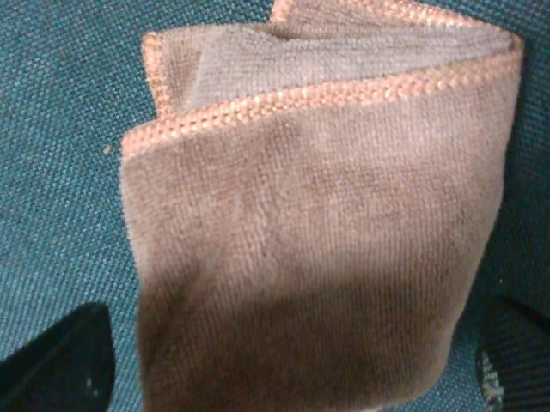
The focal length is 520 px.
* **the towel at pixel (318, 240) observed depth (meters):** 0.12
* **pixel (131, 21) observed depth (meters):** 0.14
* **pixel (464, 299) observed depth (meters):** 0.13
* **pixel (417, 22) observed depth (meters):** 0.14
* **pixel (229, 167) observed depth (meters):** 0.12
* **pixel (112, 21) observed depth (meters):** 0.14
